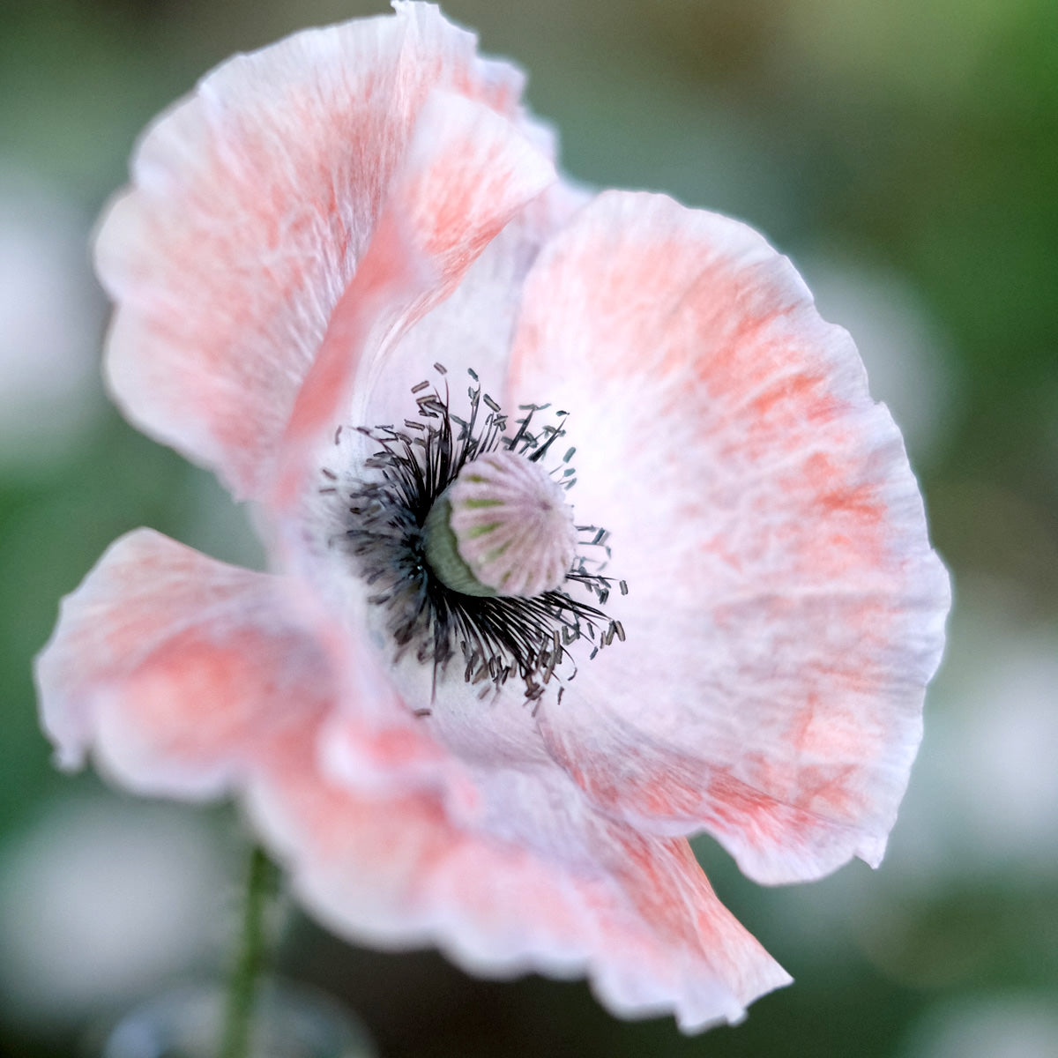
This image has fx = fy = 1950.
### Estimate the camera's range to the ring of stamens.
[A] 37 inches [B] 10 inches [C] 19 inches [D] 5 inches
D

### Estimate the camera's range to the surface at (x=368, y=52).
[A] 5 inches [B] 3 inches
A

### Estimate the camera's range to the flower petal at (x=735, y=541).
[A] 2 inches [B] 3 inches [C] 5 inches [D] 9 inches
C

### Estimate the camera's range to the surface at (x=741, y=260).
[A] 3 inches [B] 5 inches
B

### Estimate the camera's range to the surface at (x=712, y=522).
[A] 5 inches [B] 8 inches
A

